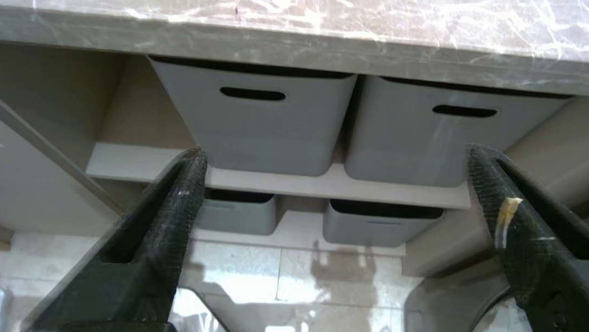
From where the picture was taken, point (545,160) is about 18.0 inches away.
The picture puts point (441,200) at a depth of 25.9 inches.
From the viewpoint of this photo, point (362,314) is 38.1 inches away.
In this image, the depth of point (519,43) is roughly 10.1 inches.
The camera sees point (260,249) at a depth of 41.2 inches.
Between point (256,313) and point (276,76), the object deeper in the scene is point (256,313).
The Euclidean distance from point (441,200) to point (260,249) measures 22.6 inches.
